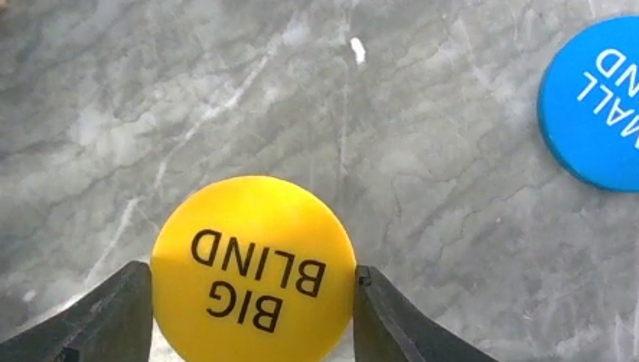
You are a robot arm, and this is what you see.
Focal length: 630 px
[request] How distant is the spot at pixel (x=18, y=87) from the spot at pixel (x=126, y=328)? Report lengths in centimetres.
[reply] 12.4 cm.
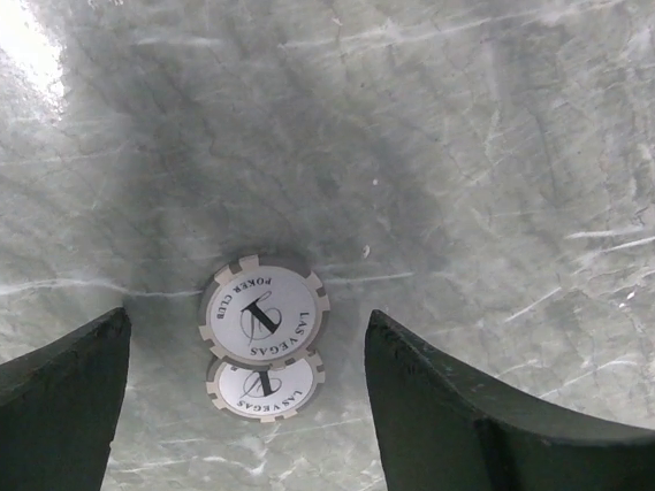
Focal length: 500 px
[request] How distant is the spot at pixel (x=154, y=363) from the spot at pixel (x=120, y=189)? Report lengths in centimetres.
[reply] 6.2 cm.
